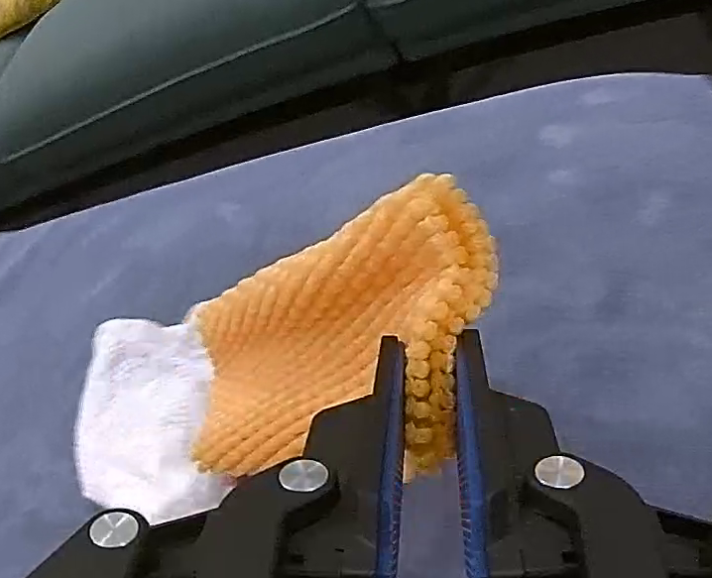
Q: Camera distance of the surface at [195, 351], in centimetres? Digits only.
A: 30.7
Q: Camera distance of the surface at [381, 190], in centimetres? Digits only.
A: 33.2
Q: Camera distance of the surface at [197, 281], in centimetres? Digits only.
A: 35.3
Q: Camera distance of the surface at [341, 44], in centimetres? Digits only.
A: 76.7
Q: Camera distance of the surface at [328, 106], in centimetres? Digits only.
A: 93.9
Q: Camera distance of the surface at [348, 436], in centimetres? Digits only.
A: 9.6
